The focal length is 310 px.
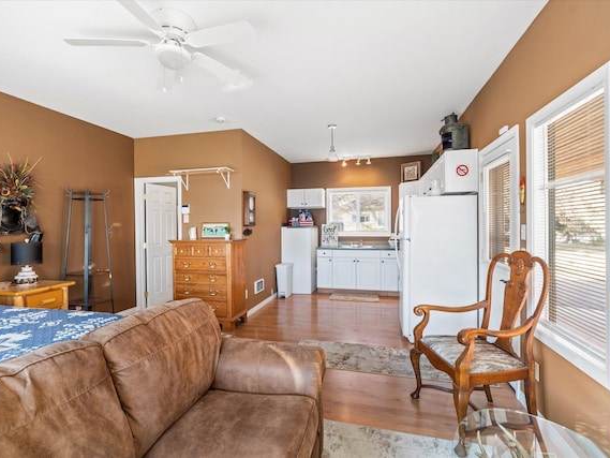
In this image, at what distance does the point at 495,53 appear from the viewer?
8.15ft

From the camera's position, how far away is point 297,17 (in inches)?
78.1

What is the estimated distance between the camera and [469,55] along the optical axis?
8.24 feet

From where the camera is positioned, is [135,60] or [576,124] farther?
[135,60]

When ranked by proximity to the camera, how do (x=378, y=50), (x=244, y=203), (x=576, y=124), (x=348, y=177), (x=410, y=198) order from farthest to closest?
(x=348, y=177), (x=244, y=203), (x=410, y=198), (x=378, y=50), (x=576, y=124)

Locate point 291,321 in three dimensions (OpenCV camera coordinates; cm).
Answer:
(-20, 126, 424)

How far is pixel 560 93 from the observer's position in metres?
1.83

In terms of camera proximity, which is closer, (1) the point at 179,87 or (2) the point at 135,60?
(2) the point at 135,60

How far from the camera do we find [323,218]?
6573 millimetres

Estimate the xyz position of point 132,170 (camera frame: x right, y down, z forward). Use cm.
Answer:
(-257, -88, 453)

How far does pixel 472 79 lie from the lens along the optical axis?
2.93 meters

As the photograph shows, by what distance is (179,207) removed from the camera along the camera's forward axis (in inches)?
172

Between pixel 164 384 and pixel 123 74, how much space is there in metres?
2.59

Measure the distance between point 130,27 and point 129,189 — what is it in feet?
9.61

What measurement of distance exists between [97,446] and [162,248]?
4332mm

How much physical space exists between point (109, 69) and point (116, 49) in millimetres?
356

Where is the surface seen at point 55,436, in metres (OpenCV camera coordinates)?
(-0.71, 0.59, 0.86)

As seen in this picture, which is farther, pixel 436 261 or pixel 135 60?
pixel 436 261

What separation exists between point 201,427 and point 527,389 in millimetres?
1840

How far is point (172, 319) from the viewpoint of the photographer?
152cm

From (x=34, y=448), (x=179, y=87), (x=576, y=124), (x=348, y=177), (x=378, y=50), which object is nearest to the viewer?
(x=34, y=448)

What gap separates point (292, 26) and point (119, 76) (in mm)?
1644

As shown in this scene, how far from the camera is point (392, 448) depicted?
1.82m
